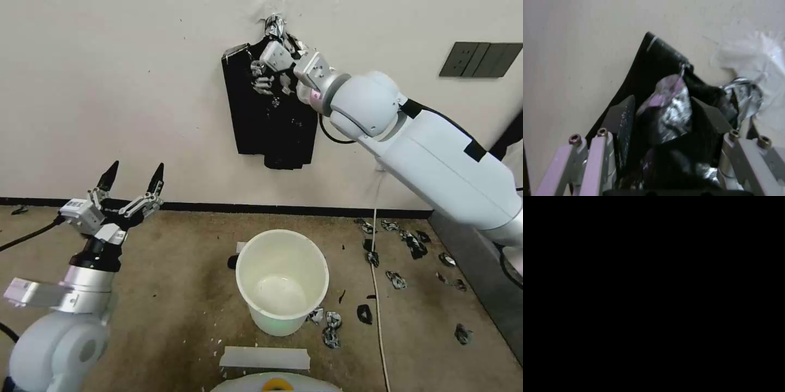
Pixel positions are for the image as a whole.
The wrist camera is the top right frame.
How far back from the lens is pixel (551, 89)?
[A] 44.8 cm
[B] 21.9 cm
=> A
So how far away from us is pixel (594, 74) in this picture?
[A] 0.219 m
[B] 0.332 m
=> B
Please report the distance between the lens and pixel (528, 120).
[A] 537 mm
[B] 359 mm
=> A
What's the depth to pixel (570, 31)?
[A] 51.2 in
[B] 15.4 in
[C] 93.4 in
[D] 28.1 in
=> B
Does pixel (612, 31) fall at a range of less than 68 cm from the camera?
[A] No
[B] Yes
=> B
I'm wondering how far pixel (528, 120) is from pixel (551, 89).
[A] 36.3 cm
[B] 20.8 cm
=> B
